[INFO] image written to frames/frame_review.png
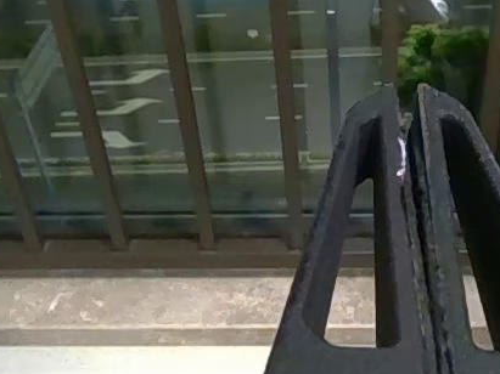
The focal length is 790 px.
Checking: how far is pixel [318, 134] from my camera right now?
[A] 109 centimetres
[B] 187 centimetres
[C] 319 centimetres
[A] 109 centimetres
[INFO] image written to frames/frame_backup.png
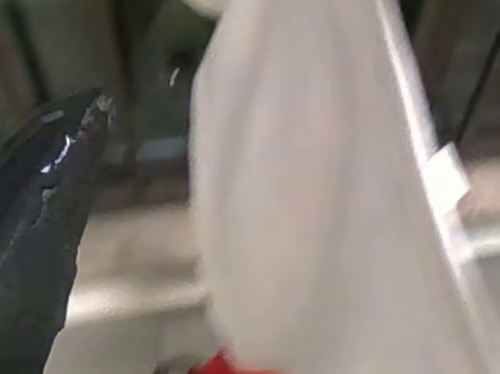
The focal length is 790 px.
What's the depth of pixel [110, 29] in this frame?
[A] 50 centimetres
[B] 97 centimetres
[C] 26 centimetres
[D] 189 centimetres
[B] 97 centimetres
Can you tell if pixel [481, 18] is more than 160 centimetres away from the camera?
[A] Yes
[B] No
[B] No
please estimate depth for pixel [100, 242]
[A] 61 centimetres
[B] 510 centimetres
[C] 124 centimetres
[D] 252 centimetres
[C] 124 centimetres
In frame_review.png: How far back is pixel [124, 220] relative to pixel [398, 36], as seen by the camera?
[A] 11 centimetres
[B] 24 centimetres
[B] 24 centimetres
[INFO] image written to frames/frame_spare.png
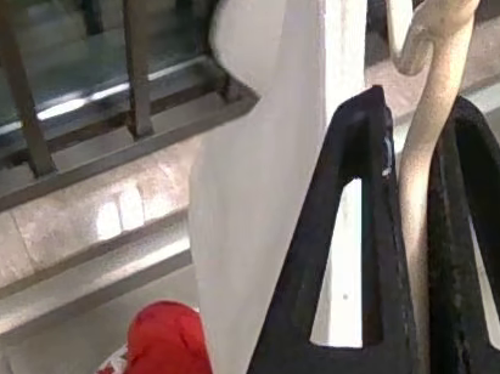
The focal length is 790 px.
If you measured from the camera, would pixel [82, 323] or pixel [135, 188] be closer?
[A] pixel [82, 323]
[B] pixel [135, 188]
[B] pixel [135, 188]
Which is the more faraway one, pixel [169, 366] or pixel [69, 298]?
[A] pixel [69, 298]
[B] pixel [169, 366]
[A] pixel [69, 298]
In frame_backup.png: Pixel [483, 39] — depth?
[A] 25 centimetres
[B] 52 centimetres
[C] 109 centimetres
[C] 109 centimetres
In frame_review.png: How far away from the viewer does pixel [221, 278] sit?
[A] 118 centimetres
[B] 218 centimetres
[A] 118 centimetres
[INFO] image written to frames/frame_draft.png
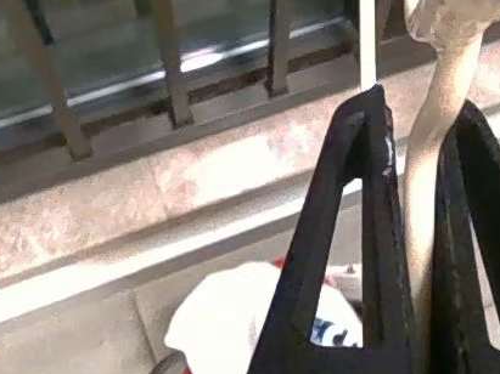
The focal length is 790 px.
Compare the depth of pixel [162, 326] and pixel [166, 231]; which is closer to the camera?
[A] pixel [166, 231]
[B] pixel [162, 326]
[A] pixel [166, 231]
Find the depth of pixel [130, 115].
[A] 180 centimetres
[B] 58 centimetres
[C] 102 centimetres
[C] 102 centimetres
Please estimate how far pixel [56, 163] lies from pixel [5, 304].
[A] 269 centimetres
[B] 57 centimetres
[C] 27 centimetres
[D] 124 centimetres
[C] 27 centimetres
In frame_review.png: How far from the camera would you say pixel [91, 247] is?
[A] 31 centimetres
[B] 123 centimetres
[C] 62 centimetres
[B] 123 centimetres
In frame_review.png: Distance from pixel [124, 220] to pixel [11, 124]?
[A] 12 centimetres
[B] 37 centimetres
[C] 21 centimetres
[C] 21 centimetres
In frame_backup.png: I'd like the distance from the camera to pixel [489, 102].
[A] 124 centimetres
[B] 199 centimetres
[A] 124 centimetres
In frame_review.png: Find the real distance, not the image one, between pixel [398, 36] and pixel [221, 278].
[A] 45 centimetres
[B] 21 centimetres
[A] 45 centimetres
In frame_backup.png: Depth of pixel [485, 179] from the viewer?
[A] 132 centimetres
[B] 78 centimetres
[A] 132 centimetres
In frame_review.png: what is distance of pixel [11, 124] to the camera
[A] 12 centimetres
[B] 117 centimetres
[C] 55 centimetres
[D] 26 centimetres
[B] 117 centimetres
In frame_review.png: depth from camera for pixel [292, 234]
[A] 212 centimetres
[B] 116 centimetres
[B] 116 centimetres
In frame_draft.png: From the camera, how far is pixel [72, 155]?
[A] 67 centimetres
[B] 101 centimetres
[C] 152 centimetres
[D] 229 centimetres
[B] 101 centimetres
